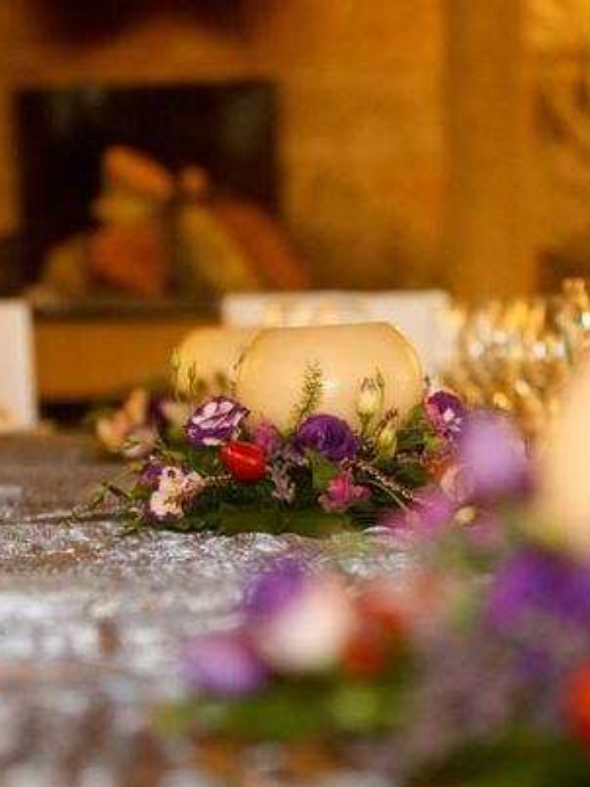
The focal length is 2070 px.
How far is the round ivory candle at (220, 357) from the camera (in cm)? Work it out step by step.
Edge pixels: (175, 392), (259, 329)
True span ≈ 9.5 cm
Span in the image = √((259 - 175)² + (392 - 329)²) = 105 px
Depth = focal length × true span / span in the image = 2070 × 9.5 / 105 = 187.3 cm
